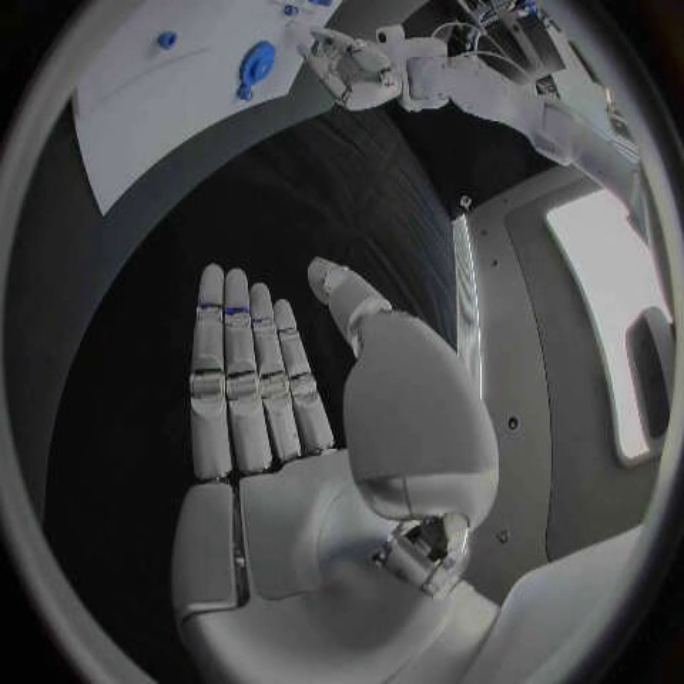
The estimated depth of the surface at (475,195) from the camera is 157 cm.
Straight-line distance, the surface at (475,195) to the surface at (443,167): 46 cm.
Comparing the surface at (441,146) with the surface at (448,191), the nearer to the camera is the surface at (441,146).
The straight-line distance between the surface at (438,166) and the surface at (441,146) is 19 cm.
